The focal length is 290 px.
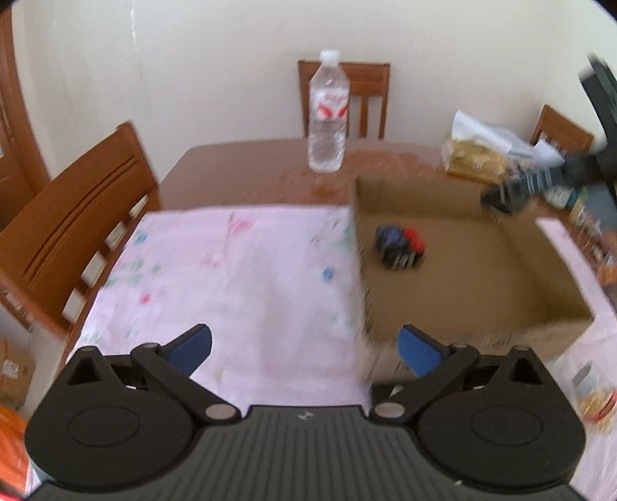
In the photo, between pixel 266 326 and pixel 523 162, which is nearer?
pixel 266 326

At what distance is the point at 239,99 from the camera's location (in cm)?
111.1

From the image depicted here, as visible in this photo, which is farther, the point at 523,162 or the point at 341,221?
the point at 523,162

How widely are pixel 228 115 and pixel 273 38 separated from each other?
414 mm

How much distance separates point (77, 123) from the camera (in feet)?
3.516

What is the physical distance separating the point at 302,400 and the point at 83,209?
452 mm

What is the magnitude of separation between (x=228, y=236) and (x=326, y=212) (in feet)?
0.470

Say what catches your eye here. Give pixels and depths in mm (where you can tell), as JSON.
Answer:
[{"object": "open cardboard box", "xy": [555, 266]}, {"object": "blue-and-black toy car", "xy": [390, 241], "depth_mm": 307}, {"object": "pink cloth", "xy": [231, 278], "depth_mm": 324}, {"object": "water bottle", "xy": [327, 112]}]

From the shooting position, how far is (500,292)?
0.938 ft

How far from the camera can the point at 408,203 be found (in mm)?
380

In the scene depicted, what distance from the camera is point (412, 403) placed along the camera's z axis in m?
0.063

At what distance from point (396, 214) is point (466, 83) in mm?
1172

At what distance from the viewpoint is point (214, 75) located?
1023 mm

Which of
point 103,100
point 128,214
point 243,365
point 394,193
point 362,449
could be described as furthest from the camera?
point 103,100

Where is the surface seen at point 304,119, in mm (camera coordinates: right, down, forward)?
(-7, -595, 1119)

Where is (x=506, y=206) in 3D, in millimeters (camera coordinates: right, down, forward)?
(157, -41, 181)

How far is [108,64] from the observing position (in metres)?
0.889

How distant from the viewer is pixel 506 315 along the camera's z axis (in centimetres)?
26.2
